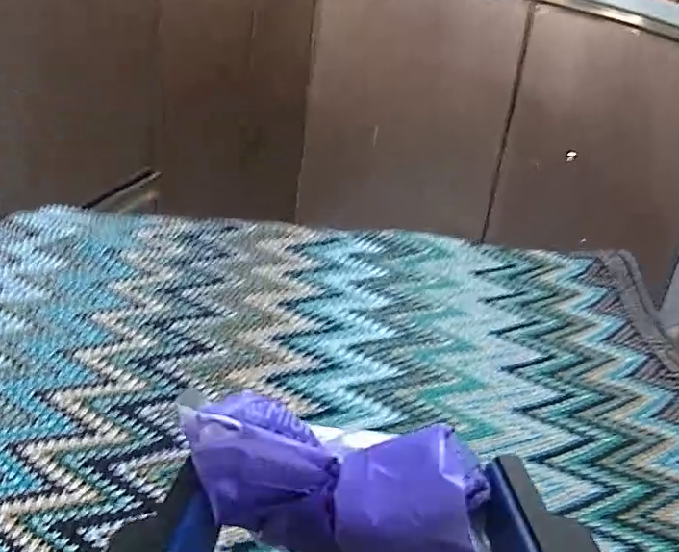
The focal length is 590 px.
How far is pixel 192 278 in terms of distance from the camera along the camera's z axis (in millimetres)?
441

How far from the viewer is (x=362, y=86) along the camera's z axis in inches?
48.94

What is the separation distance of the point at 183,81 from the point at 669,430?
0.735 meters

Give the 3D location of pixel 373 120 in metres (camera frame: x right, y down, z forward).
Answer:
(0.074, -0.343, 1.271)

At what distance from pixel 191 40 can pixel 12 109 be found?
1.149 feet

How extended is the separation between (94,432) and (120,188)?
1.620ft

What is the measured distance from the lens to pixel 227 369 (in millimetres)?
353

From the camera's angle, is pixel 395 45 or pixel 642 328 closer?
pixel 642 328

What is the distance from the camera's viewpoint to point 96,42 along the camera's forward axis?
0.586 m

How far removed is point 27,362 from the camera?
32.9cm

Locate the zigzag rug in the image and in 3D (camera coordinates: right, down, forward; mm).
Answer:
(265, 327), at (-50, 35, 397)

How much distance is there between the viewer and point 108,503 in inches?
9.86

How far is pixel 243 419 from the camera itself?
0.371 ft

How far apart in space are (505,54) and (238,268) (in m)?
0.903

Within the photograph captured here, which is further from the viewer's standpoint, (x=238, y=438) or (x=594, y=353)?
(x=594, y=353)

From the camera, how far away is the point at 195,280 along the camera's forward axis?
0.438 meters

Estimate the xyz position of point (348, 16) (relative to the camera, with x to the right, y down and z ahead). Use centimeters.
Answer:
(1.7, -55.8, 118.5)

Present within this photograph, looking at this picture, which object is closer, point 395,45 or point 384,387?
point 384,387
